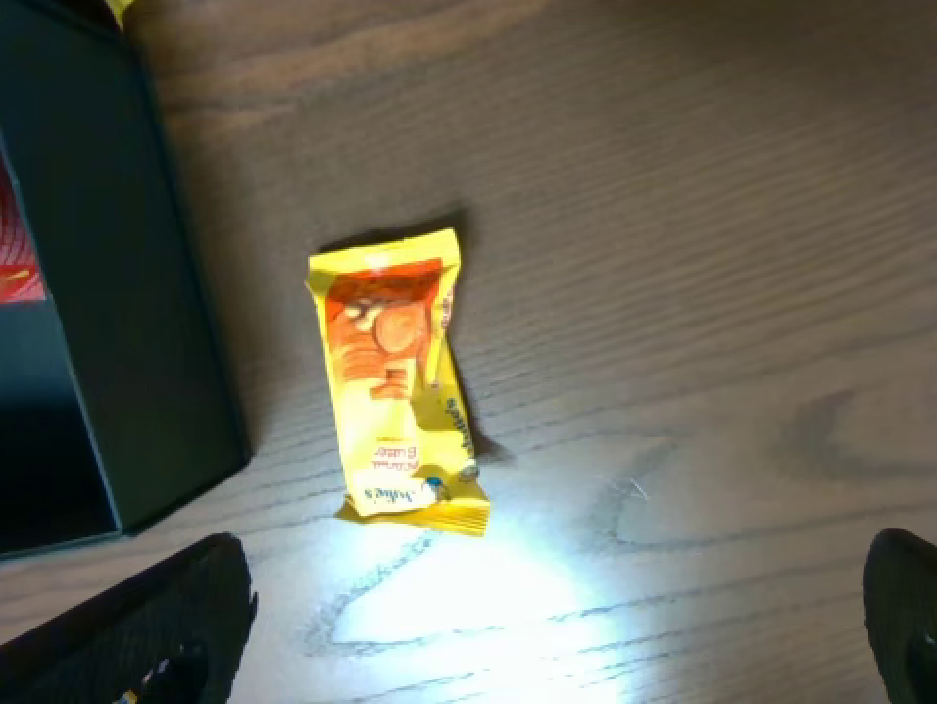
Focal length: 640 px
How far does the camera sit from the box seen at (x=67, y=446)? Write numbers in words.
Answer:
Twenty-eight centimetres
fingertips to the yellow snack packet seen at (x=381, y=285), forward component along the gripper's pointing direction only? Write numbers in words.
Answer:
Sixteen centimetres
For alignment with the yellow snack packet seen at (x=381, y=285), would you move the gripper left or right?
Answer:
Left
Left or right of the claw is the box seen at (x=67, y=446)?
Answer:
Left
